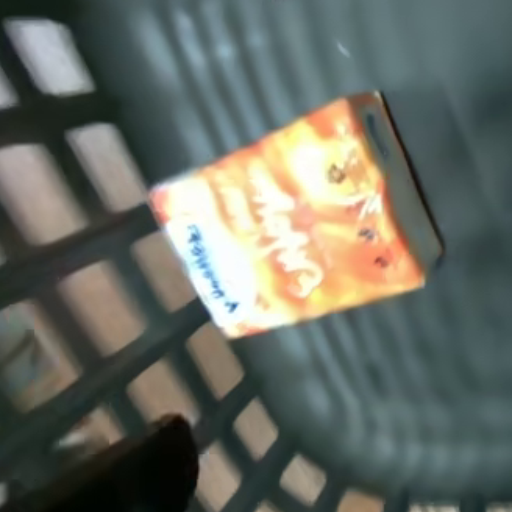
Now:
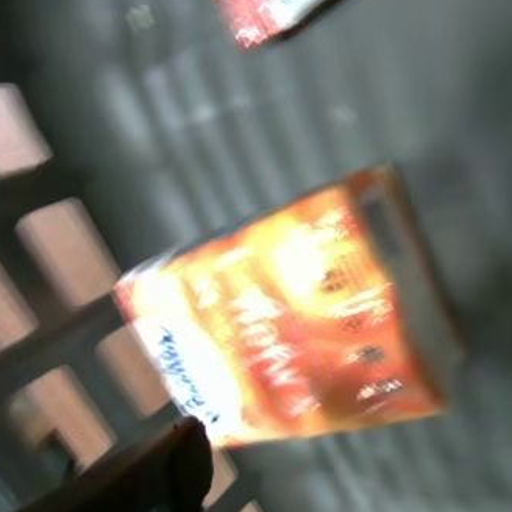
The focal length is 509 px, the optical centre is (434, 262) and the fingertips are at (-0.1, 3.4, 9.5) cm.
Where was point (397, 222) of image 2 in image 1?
[387, 131]
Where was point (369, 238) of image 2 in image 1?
[366, 140]
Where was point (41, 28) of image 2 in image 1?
out of view
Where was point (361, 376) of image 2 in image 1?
[359, 255]
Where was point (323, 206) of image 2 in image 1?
[330, 116]
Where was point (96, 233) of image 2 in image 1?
[128, 153]
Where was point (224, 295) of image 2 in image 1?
[246, 193]
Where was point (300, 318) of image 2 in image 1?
[310, 208]
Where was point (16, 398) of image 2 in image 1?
[66, 282]
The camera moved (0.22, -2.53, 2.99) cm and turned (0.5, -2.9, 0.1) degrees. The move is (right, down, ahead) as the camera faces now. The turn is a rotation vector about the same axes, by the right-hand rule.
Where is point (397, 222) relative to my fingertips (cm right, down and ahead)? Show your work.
Match in image 1: (387, 131)
Lens distortion: small
Corrected for the turn = (387, 131) rotated by (-0.5, 2.9, -0.1) degrees = (413, 136)
Parallax in y = 136 - 222 = -86 px
Pixels from centre = 136 - 262 = -126 px
Depth = (focal length × move down - pixels from centre × move ahead) / parallax = (509 × (-2.53) - (-126) × 2.99) / (-86) = (-1287.77 - (-376.74)) / (-86) = -911.03 / (-86) = 10.6 cm
Right of the camera = (x - centre x) × depth / focal length = (397 - 434) × 10.6 / 509 = -0.8 cm
Down from the camera = (y - centre y) × depth / focal length = (222 - 262) × 10.6 / 509 = -0.8 cm
Offset = (right, down, depth) - fingertips = (-0.8, -0.8, 10.6) - (-0.1, 3.4, 9.5) = (-0.7, -4.2, 1.1) cm
Between the fingers? no
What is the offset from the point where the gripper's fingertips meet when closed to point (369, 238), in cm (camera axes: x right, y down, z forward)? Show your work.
Match in image 1: (366, 140)
Lens distortion: small
Corrected for the turn = (366, 140) rotated by (-0.5, 2.9, -0.1) degrees = (392, 145)
Parallax in y = 145 - 238 = -93 px
Pixels from centre = 145 - 262 = -117 px
Depth = (focal length × move down - pixels from centre × move ahead) / parallax = (509 × (-2.53) - (-117) × 2.99) / (-93) = (-1287.77 - (-349.83)) / (-93) = -937.94 / (-93) = 10.1 cm
Right of the camera = (x - centre x) × depth / focal length = (369 - 434) × 10.1 / 509 = -1.3 cm
Down from the camera = (y - centre y) × depth / focal length = (238 - 262) × 10.1 / 509 = -0.5 cm
Offset = (right, down, depth) - fingertips = (-1.3, -0.5, 10.1) - (-0.1, 3.4, 9.5) = (-1.2, -3.9, 0.6) cm
Between the fingers? no
